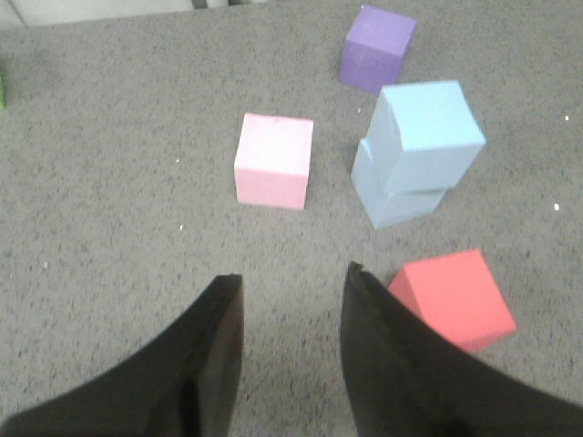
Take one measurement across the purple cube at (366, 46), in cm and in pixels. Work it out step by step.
Actual size ≈ 6.1 cm
Opposite edges: (346, 40), (404, 59)
Size in the image = √((404 - 346)² + (59 - 40)²) = 61 px
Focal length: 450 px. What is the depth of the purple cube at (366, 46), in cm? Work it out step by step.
Depth = focal length · actual size / size in the image = 450 · 6.1 / 61 = 45.0 cm
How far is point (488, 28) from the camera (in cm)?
56.1
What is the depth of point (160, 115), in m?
0.469
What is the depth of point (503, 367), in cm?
35.0
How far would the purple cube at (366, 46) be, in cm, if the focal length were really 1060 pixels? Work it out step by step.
Depth = focal length · actual size / size in the image = 1060 · 6.1 / 61 = 106.0 cm
